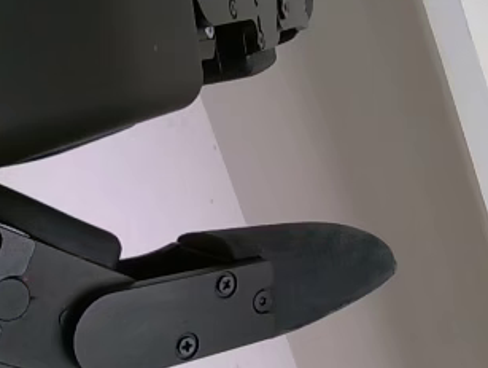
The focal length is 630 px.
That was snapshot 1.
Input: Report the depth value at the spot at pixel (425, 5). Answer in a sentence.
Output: Its depth is about 59.2 cm.
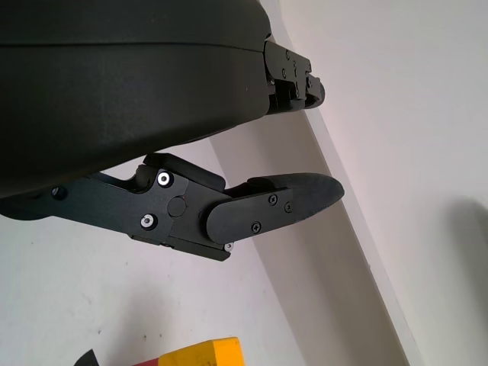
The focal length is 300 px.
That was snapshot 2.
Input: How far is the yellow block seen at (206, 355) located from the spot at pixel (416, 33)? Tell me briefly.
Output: Around 61.0 cm, point to point.
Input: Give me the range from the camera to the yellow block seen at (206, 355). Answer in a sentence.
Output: I'd estimate 20.7 cm.
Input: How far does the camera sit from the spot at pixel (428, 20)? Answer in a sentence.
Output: That's 53.2 cm.
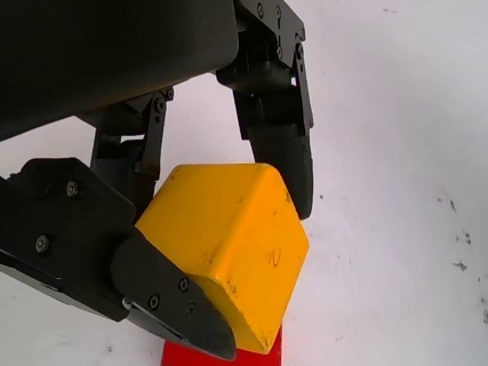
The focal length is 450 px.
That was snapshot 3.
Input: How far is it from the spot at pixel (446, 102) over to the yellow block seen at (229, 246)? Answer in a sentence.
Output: My estimate is 27.5 cm.
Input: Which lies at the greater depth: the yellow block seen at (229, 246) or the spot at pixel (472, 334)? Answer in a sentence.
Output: The spot at pixel (472, 334) is more distant.
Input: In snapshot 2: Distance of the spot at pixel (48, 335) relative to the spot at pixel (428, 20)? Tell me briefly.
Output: Best guess: 69.0 cm.
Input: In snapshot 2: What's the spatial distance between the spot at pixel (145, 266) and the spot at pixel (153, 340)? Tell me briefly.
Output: Looks like 7.2 cm.
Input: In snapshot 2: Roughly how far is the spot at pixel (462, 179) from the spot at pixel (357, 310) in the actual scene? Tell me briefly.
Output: Close to 34.2 cm.
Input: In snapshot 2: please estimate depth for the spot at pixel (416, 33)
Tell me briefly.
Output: Close to 53.5 cm.
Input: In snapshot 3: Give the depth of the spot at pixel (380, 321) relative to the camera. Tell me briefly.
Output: Roughly 25.0 cm from the viewpoint.
